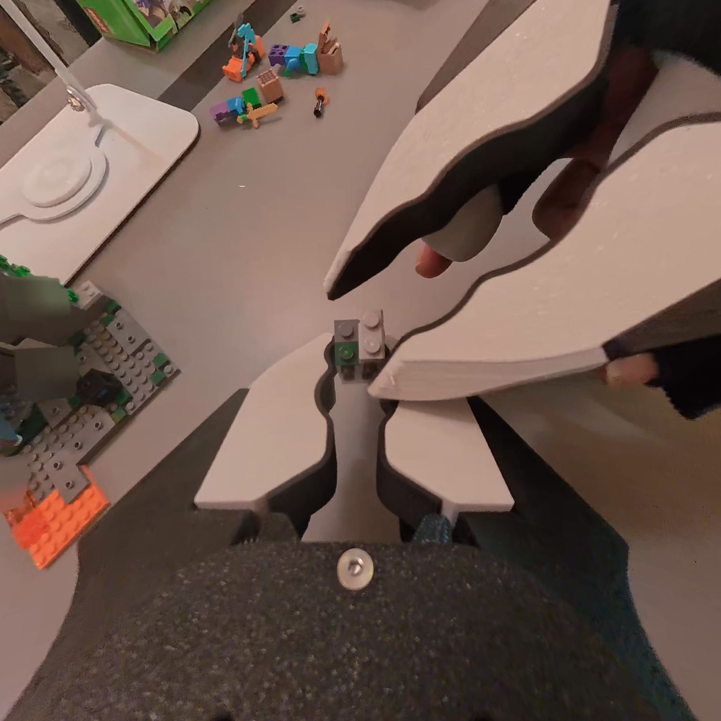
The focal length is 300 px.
The range from the camera to the spot at pixel (201, 183) is 252 mm.
The camera's distance to the spot at pixel (109, 411) comes out to 194 mm.
Between the spot at pixel (564, 7) and the spot at pixel (309, 277), the one that comes first in depth is the spot at pixel (564, 7).
The photo places the spot at pixel (328, 518) at a depth of 163 mm.
The range from the camera to the spot at pixel (346, 142) is 243 mm.
Between the spot at pixel (109, 411) and the spot at pixel (676, 438), the distance is 322 mm.
